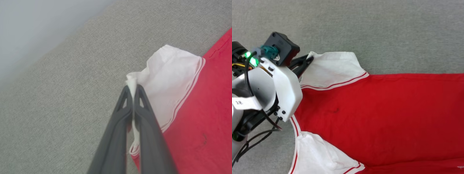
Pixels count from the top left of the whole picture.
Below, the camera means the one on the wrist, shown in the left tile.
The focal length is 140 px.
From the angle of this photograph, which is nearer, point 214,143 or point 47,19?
point 214,143

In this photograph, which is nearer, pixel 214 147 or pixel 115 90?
pixel 214 147

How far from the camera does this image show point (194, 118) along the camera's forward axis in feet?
0.643

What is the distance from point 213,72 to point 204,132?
95 millimetres

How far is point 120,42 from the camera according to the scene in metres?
0.278

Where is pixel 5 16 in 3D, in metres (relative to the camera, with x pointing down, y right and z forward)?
(-0.181, -0.283, 0.387)

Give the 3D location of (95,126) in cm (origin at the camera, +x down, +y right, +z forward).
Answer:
(6.3, -3.1, 23.7)

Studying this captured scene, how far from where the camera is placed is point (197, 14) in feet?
0.807

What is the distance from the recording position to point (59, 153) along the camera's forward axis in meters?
0.242

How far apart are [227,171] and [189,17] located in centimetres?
26.4

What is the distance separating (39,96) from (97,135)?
14.4 cm

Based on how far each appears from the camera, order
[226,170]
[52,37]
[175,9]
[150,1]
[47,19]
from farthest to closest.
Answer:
[52,37], [47,19], [150,1], [175,9], [226,170]

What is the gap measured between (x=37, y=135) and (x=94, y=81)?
0.133 m

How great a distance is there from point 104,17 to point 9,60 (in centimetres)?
35.4

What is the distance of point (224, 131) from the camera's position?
0.180 meters

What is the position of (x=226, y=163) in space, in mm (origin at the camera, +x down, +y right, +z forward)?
(105, 149, 172)

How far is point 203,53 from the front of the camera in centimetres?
21.9

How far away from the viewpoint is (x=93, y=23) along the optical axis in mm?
326

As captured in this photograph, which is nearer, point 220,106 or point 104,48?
point 220,106

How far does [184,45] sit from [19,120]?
1.092ft

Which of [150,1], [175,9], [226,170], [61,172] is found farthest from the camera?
[150,1]

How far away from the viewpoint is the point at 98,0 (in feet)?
1.574

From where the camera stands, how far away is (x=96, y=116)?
24.2 centimetres
